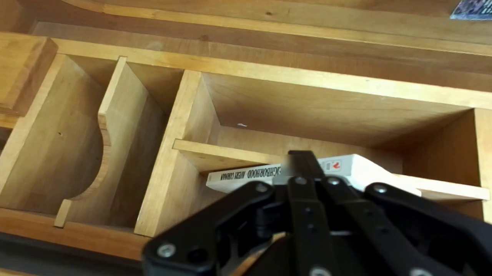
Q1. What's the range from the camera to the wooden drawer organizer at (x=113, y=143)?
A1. 0.285 m or so.

